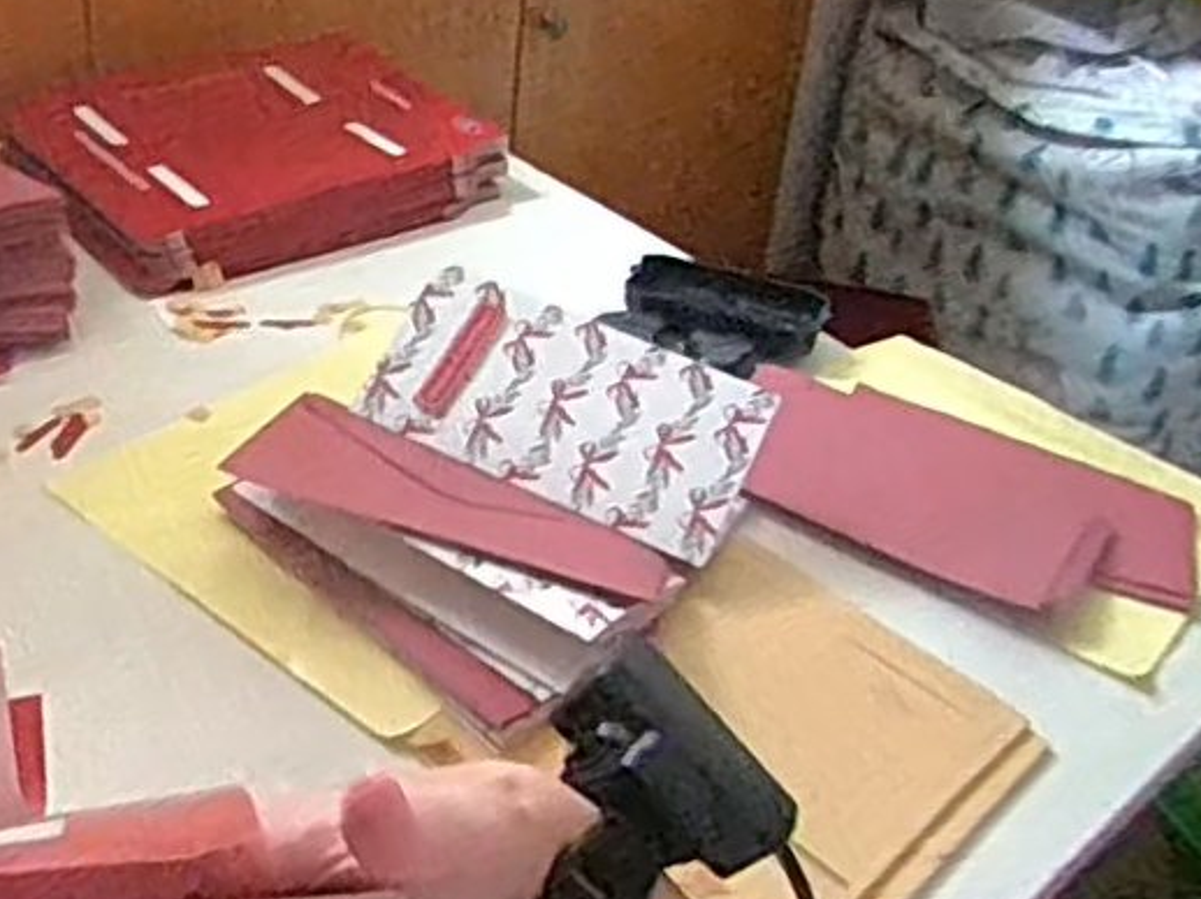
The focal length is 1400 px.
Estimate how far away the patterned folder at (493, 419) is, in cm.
60.0
